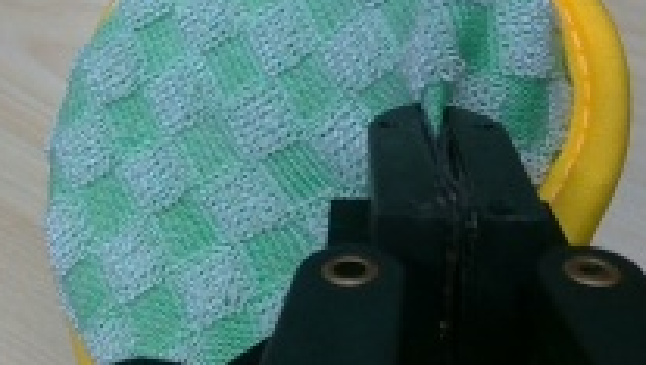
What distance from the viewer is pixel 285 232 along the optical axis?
11.3 centimetres

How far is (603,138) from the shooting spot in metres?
0.12

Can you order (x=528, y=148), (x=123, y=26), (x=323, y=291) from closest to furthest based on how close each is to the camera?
(x=323, y=291) < (x=528, y=148) < (x=123, y=26)

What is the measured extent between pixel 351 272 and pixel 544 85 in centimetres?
6.3

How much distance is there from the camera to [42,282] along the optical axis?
22.4 cm

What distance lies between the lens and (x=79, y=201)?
5.30 inches

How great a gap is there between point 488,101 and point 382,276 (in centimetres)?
5.5

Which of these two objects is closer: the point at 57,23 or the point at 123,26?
the point at 123,26

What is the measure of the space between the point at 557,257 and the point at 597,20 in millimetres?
83

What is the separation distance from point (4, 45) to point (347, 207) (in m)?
0.21

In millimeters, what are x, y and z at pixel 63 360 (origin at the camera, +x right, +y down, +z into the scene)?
(-77, 53, 214)

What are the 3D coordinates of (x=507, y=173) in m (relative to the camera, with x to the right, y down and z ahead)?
(0.023, -0.001, 0.085)

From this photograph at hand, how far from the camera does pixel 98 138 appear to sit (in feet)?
0.45

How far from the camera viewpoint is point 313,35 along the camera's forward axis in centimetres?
12.3

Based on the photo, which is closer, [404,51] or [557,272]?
[557,272]

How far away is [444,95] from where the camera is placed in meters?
0.11

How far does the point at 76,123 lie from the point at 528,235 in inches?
3.93

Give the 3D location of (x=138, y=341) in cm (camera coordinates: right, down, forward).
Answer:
(-3.0, 2.6, 11.8)

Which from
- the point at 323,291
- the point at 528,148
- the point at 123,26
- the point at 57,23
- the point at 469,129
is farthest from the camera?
the point at 57,23

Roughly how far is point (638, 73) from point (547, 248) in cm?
17.8

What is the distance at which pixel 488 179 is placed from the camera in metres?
0.08

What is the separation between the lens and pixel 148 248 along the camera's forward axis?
123 millimetres

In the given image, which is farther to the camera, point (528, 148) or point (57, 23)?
point (57, 23)
